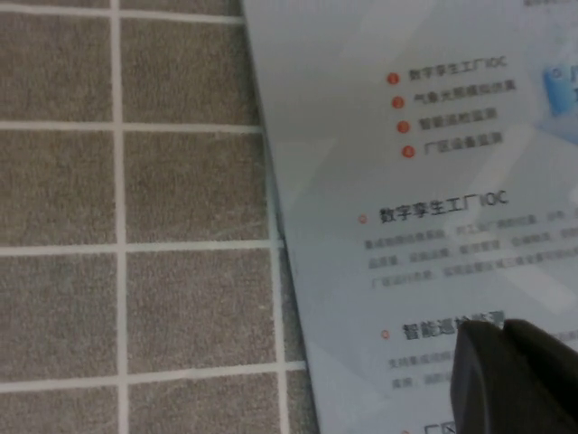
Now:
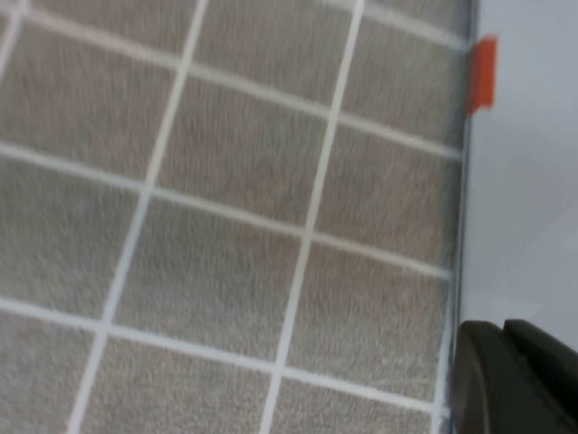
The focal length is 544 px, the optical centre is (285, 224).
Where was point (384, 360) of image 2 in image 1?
[214, 216]
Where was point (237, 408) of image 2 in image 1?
[91, 288]
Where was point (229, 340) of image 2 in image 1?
[68, 235]
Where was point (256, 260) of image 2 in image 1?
[74, 161]
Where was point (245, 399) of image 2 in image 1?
[96, 279]
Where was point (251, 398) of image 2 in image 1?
[102, 277]
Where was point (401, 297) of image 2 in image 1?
[218, 159]
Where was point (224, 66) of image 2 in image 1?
out of view
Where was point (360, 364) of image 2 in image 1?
[194, 225]
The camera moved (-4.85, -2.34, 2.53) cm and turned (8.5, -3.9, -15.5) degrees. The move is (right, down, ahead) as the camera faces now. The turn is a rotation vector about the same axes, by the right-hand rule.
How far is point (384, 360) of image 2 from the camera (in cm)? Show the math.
Same point in image 1: (214, 216)
Lens distortion: small
With the camera's turn undone = (214, 216) rotated by (-8.5, 3.9, 15.5) degrees = (245, 282)
Shift in x = 245 − 384 = -139 px
Pixels from centre = 245 − 285 = -40 px
Depth = (focal length × move right − pixels from centre × move ahead) / shift = (544 × (-4.85) − (-40) × 2.53) / (-139) = (-2638.4 − (-101.2)) / (-139) = -2537.2 / (-139) = 18.3 cm
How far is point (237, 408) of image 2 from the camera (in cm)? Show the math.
Same point in image 1: (91, 288)
Lens distortion: small
With the camera's turn undone = (91, 288) rotated by (-8.5, 3.9, 15.5) degrees = (107, 319)
Shift in x = 107 − 237 = -130 px
Pixels from centre = 107 − 285 = -178 px
Depth = (focal length × move right − pixels from centre × move ahead) / shift = (544 × (-4.85) − (-178) × 2.53) / (-130) = (-2638.4 − (-450.34)) / (-130) = -2188.06 / (-130) = 16.8 cm
